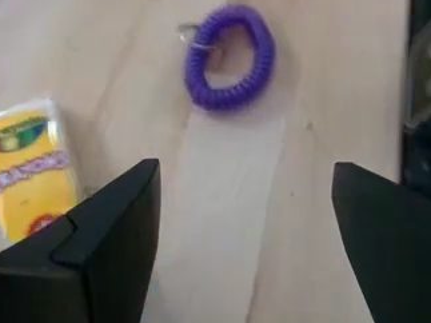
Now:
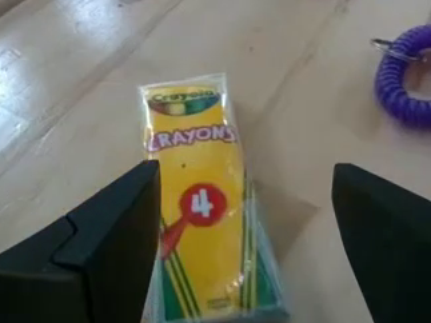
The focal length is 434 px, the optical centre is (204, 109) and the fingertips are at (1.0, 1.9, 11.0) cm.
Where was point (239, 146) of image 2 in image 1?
[72, 167]
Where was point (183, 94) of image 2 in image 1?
[13, 125]
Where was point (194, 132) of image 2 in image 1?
[29, 166]
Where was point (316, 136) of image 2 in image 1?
[141, 134]
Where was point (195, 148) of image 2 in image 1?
[33, 182]
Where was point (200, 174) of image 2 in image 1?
[40, 207]
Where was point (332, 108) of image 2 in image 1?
[152, 103]
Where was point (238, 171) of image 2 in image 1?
[72, 196]
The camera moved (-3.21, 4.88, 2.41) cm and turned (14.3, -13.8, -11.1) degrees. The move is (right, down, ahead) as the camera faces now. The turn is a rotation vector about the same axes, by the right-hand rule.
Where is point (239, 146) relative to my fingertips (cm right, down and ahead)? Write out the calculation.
In image 1: (72, 167)
Lens distortion: small
With the camera's turn undone = (72, 167) rotated by (-14.3, 13.8, 11.1) degrees = (157, 260)
Disparity in y = 260 - 146 = 114 px
Pixels from centre = 260 - 109 = 151 px
Depth = (focal length * move down - pixels from centre * move ahead) / disparity = (434 * 4.88 - 151 * 2.41) / 114 = (2117.92 - 363.91) / 114 = 1754.01 / 114 = 15.4 cm
Right of the camera = (x - centre x) * depth / focal length = (239 - 204) * 15.4 / 434 = 1.2 cm
Down from the camera = (y - centre y) * depth / focal length = (146 - 109) * 15.4 / 434 = 1.3 cm
From the fingertips = (right, down, depth) - fingertips = (1.2, 1.3, 15.4) - (1.0, 1.9, 11.0) = (0.2, -0.6, 4.4) cm
Would the fingertips close on that exact spot? no
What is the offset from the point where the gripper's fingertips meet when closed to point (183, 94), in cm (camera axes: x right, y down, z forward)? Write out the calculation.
In image 1: (13, 125)
Lens distortion: small
With the camera's turn undone = (13, 125) rotated by (-14.3, 13.8, 11.1) degrees = (114, 205)
Disparity in y = 205 - 94 = 111 px
Pixels from centre = 205 - 109 = 96 px
Depth = (focal length * move down - pixels from centre * move ahead) / disparity = (434 * 4.88 - 96 * 2.41) / 111 = (2117.92 - 231.36) / 111 = 1886.56 / 111 = 17.0 cm
Right of the camera = (x - centre x) * depth / focal length = (183 - 204) * 17.0 / 434 = -0.8 cm
Down from the camera = (y - centre y) * depth / focal length = (94 - 109) * 17.0 / 434 = -0.6 cm
From the fingertips = (right, down, depth) - fingertips = (-0.8, -0.6, 17.0) - (1.0, 1.9, 11.0) = (-1.8, -2.5, 6.0) cm
Would the fingertips close on that exact spot? no
